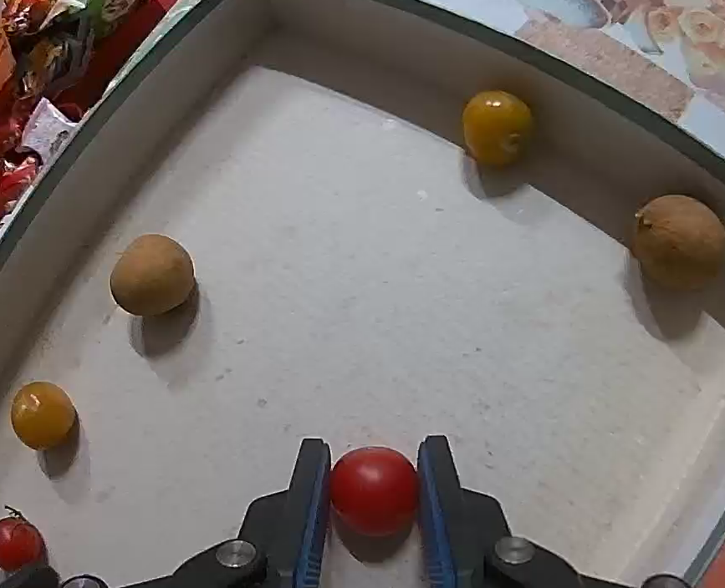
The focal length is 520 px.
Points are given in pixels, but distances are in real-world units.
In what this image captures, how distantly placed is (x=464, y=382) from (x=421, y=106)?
0.292 ft

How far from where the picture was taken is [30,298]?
0.16m

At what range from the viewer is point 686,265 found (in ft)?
0.37

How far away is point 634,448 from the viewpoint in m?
0.12

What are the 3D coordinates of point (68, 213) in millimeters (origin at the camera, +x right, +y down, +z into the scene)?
(-102, -29, 157)

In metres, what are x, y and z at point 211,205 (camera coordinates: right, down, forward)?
(-0.049, -0.029, 0.163)

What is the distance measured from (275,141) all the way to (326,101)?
0.073 ft

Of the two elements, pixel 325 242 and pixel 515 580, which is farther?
pixel 325 242

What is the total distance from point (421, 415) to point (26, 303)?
0.472ft

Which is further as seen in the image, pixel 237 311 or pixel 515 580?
pixel 237 311

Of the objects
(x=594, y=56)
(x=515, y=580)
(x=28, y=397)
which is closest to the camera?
(x=515, y=580)

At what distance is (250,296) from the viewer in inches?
5.89

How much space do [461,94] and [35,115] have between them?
0.44 meters

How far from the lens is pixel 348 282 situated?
5.72 inches

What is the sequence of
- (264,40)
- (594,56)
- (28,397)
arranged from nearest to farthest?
(28,397)
(594,56)
(264,40)

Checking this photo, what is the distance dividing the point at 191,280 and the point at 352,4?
101 mm

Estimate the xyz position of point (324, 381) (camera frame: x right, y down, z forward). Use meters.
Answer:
(-0.010, 0.024, 0.138)

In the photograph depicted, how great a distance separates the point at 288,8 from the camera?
0.550ft

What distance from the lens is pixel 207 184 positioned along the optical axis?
0.545 ft

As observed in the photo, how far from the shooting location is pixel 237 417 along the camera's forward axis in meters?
0.14

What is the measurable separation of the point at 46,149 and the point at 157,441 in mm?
386

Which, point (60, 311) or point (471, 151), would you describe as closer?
point (471, 151)

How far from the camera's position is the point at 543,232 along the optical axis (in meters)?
0.14
